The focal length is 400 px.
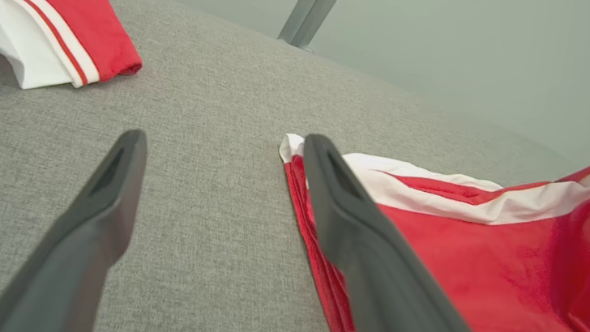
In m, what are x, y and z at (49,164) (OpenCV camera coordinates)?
(-0.113, 0.000, 0.166)

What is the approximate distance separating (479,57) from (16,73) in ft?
2.974

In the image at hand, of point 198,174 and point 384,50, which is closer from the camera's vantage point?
point 198,174

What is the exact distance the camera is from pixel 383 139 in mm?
349

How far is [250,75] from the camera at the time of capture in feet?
1.036

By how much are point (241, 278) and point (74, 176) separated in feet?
0.302

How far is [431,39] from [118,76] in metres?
0.757

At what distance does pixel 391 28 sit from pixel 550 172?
435 mm

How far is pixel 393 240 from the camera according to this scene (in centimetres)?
8.2

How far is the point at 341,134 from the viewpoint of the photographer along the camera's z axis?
31.9 cm

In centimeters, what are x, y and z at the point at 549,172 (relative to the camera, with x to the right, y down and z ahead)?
(28.8, 0.6, 50.9)

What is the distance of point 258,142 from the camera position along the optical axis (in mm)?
259

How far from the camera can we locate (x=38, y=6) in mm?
201

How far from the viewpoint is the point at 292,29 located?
0.774 meters

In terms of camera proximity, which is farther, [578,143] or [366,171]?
[578,143]

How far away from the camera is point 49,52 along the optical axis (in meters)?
0.194

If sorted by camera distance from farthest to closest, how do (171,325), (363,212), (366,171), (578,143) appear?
(578,143), (366,171), (171,325), (363,212)

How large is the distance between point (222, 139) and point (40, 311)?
0.621 ft

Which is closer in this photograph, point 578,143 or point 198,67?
point 198,67

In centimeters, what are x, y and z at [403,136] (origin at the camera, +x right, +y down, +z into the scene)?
(9.4, -2.7, 37.4)

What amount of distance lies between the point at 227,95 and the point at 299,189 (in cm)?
8.9

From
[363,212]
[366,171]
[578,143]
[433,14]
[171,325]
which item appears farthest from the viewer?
[578,143]

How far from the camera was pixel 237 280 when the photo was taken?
0.601ft
